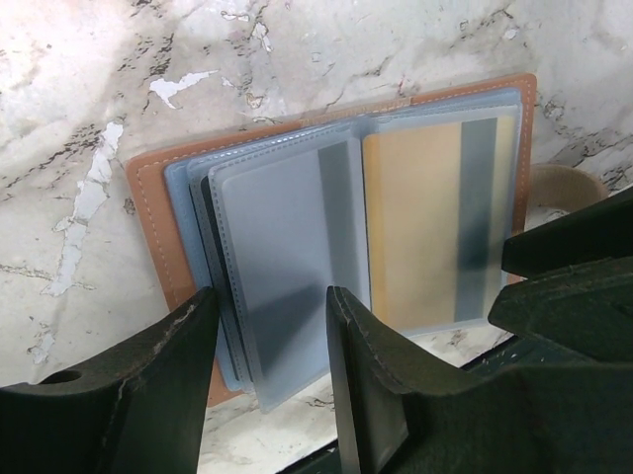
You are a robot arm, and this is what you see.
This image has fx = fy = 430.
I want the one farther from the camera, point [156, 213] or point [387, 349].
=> Point [156, 213]
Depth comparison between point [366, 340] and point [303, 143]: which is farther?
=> Point [303, 143]
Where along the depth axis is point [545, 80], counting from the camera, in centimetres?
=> 18.6 centimeters
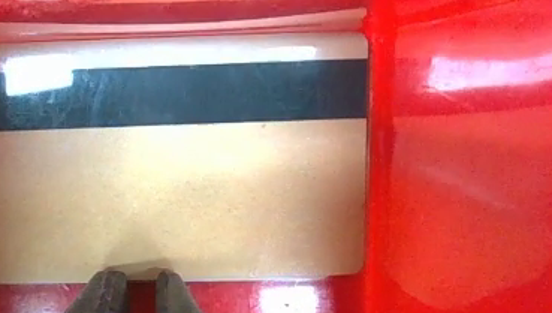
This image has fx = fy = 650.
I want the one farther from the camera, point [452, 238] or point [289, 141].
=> Point [289, 141]
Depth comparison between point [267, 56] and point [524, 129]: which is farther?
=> Point [267, 56]
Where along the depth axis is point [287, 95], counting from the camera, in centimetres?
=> 14.8 centimeters
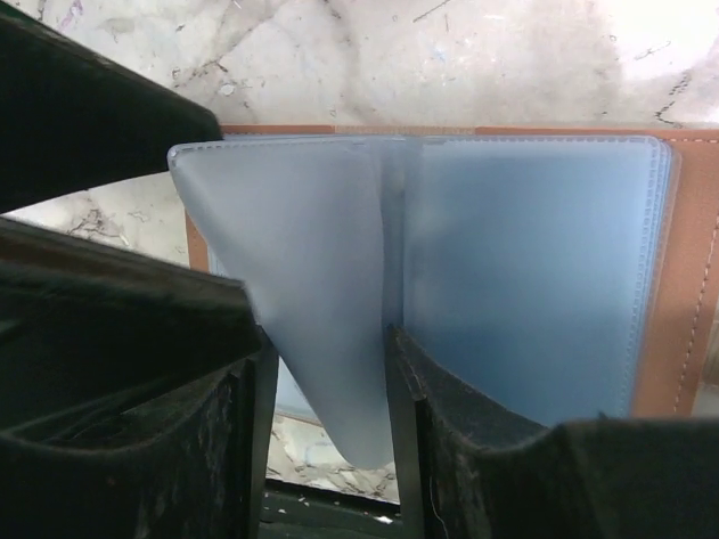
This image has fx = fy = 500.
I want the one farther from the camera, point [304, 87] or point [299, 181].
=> Point [304, 87]
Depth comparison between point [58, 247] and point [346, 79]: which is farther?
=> Point [346, 79]
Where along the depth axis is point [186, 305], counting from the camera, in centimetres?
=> 7.6 centimeters
